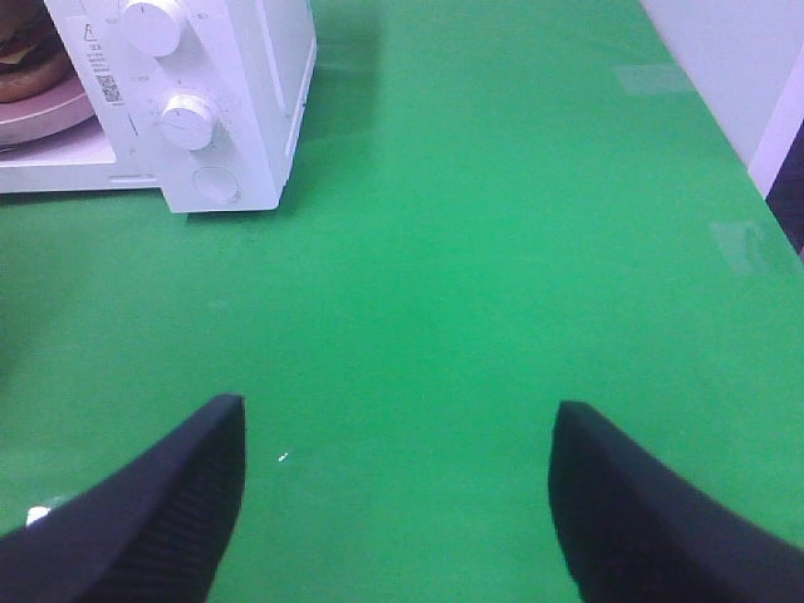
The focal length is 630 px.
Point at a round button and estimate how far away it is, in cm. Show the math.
Pixel: (152, 24)
Edges: (122, 28), (184, 28)
Apparent size = 184 − 122 = 62 px
Physical size ≈ 3.8 cm
Distance = focal length × physical size / apparent size = 630 × 3.8 / 62 = 38.6 cm
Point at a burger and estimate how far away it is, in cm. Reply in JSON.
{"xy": [34, 62], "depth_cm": 59.8}
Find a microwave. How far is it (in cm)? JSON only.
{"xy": [180, 99], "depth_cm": 44.2}
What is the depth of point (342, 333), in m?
0.447
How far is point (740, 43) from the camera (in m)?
0.584
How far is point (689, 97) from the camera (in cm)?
61.9
